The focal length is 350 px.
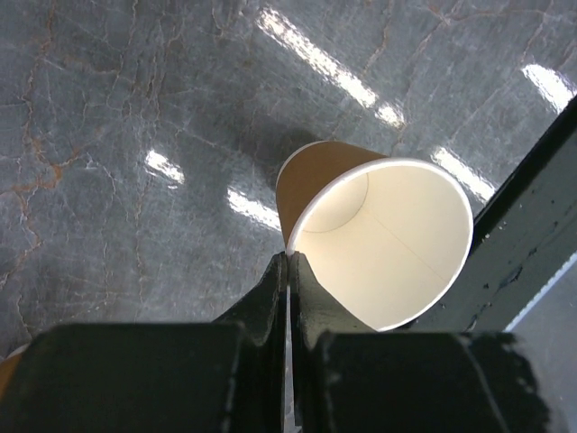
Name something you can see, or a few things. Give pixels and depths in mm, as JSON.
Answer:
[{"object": "tabletop", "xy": [134, 136], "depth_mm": 214}, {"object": "lidless brown paper cup", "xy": [389, 244], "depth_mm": 203}]

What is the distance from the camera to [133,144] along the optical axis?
0.706 ft

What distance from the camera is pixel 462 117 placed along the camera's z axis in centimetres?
26.7

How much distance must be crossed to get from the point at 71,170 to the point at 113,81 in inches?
2.36

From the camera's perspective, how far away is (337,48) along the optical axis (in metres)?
0.223

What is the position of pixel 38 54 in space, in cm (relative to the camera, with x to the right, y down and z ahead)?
(-13.5, -8.6, 18.5)

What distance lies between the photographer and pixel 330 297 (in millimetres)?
98

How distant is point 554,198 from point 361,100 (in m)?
0.222

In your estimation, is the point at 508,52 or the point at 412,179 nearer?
the point at 412,179

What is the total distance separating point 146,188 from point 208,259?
68 millimetres

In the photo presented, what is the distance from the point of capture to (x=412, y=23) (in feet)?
0.749

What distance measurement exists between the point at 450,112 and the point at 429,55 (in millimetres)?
46

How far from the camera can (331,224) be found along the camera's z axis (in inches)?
9.35

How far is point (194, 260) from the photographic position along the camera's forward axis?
25.8cm

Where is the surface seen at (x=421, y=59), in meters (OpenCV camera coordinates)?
(0.087, -0.108, 0.240)

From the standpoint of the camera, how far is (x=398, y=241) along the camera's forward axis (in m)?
0.198

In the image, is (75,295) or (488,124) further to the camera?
(488,124)

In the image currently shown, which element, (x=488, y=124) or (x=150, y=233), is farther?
(x=488, y=124)
